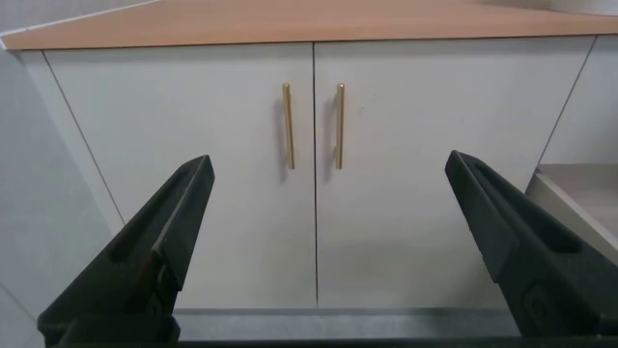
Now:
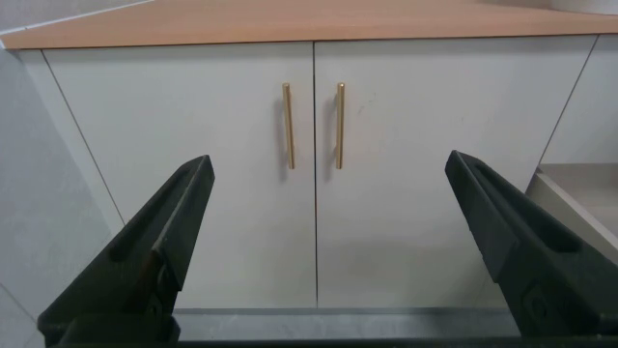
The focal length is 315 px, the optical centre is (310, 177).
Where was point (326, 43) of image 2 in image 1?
[327, 44]
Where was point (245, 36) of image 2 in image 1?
[245, 37]
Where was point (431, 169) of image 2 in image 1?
[431, 170]
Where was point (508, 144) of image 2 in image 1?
[507, 145]
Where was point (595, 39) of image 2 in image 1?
[593, 39]
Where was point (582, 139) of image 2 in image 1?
[582, 140]
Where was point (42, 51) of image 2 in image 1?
[44, 52]
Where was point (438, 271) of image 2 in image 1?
[438, 271]
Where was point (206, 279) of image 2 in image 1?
[206, 280]
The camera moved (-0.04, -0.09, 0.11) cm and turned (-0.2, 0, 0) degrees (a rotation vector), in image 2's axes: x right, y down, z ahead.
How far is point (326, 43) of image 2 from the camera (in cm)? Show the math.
Match in image 1: (327, 44)
Lens distortion: small
With the camera's turn undone = (327, 44) rotated by (0.2, 0, 0) degrees = (327, 43)
Parallax in x = 327 - 326 = 1 px, too small to triangulate
Depth ~ 46.2 cm
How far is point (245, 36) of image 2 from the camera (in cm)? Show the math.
Match in image 1: (245, 37)
Lens distortion: small
With the camera's turn undone = (245, 37) rotated by (0.2, 0, 0) degrees = (245, 36)
Parallax in x = 245 - 245 = 0 px, too small to triangulate
Depth ~ 45.1 cm
